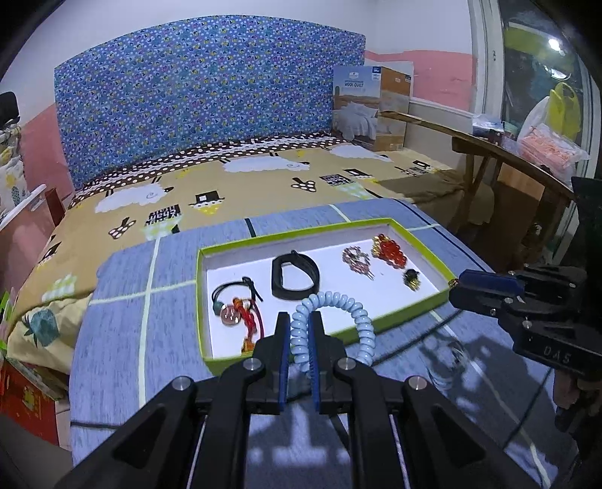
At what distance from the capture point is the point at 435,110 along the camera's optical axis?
3.204ft

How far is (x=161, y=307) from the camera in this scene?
22.9 centimetres

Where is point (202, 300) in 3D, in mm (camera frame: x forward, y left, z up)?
(215, 95, -42)

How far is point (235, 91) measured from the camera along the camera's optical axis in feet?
3.27

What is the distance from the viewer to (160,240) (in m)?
0.33

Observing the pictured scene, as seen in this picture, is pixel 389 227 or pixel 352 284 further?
pixel 389 227

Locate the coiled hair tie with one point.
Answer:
(331,312)

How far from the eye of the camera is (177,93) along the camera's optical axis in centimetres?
85.4

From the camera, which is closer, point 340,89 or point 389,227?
point 389,227

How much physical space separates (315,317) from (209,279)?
0.19 metres

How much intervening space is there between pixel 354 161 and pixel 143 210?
0.85 m

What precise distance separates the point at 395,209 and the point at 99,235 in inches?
29.08

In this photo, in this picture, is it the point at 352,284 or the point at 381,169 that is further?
the point at 381,169

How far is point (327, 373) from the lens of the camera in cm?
7.2

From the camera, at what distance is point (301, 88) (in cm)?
113.4

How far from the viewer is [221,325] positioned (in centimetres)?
21.6

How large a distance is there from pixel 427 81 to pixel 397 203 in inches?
48.71

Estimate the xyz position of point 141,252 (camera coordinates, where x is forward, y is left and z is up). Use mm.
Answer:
(305, 246, 9)
